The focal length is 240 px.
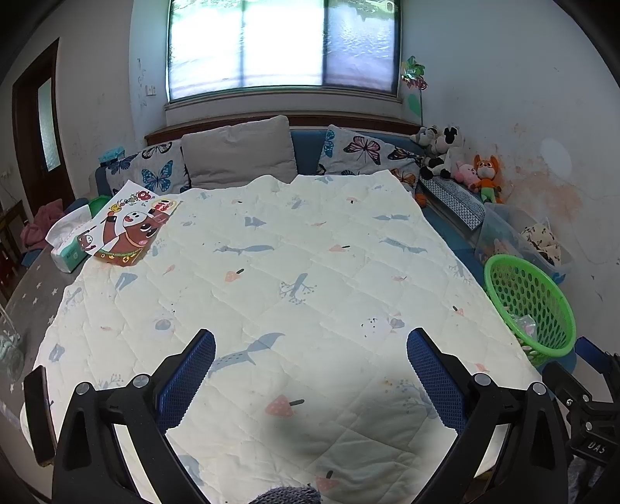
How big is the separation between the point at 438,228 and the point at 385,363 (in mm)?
1057

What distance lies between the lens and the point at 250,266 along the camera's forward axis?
1.195 feet

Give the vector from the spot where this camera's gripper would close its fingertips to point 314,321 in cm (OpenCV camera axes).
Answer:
(0.7, 3.7, 15.8)

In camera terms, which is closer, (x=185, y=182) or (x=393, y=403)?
(x=393, y=403)

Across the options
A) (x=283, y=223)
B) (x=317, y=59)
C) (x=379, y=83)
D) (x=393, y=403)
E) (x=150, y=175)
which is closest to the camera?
(x=393, y=403)

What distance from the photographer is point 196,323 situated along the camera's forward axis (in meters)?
0.279

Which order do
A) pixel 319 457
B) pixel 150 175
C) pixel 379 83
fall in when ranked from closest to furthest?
pixel 319 457
pixel 150 175
pixel 379 83

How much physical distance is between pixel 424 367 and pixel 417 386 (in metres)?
0.169

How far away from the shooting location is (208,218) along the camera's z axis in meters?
0.479

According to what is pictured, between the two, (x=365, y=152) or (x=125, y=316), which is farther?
(x=365, y=152)

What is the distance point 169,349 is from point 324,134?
1.285m

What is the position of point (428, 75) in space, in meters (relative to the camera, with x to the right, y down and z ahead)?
(0.885, -1.392, 1.186)

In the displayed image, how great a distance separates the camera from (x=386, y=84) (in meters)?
1.632

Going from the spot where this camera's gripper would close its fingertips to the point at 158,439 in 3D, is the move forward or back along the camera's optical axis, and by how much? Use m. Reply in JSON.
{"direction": "back", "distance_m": 0.091}

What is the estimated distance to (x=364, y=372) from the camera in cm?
23.6

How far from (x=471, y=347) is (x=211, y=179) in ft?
4.196

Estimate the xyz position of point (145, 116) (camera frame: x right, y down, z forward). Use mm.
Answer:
(-1174, -1055, 1161)

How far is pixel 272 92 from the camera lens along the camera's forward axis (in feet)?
5.055

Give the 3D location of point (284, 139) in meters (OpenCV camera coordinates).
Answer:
(-0.128, -0.646, 1.118)

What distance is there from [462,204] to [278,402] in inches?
48.01

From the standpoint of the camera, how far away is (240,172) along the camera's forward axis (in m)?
1.126

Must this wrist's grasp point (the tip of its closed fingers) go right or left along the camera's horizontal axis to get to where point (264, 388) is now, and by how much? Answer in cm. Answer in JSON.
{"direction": "left", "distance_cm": 4.6}

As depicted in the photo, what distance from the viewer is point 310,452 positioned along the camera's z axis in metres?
0.168

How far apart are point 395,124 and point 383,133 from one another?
275mm

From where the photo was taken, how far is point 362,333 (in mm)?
276

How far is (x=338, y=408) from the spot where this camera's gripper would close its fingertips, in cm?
13.4

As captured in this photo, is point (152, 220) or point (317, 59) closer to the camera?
point (152, 220)
